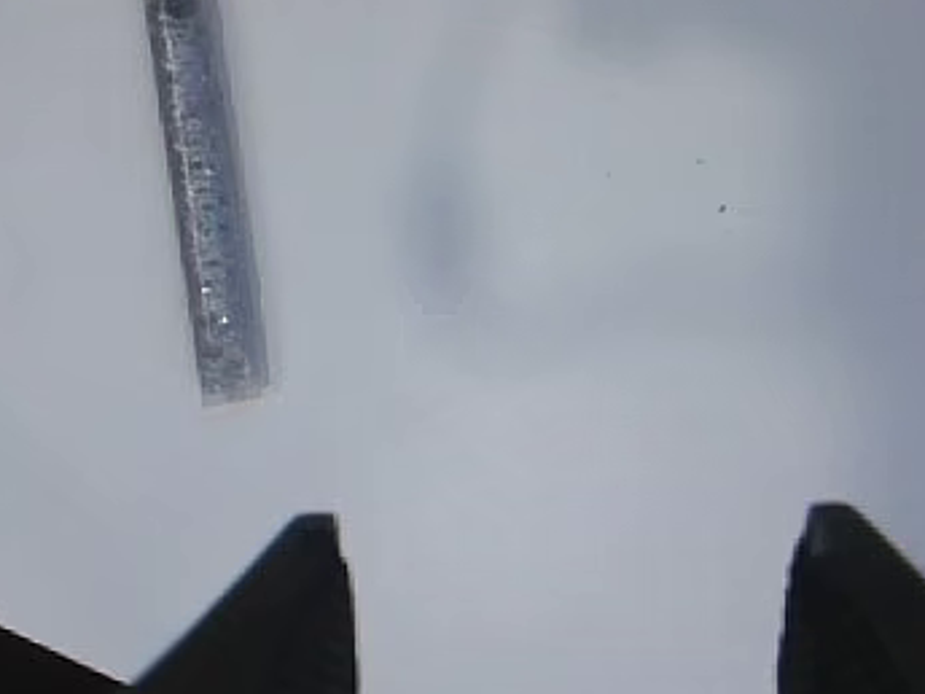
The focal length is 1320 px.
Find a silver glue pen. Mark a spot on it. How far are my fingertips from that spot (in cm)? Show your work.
Where the fingertips would meet: at (560, 546), depth ≈ 12.1 cm
Silver glue pen: at (194, 122), depth ≈ 30.8 cm
Ahead = object depth − fingertip depth = 30.8 − 12.1 = 18.7 cm
Right of the fingertips ≈ -8.7 cm
Down from the fingertips ≈ -6.0 cm
Distance = √(ahead² + right² + down²) = √(18.7² + (-8.7)² + (-6.0)²) = 21.5 cm
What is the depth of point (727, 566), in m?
0.328
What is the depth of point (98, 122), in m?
0.321
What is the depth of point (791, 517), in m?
0.325
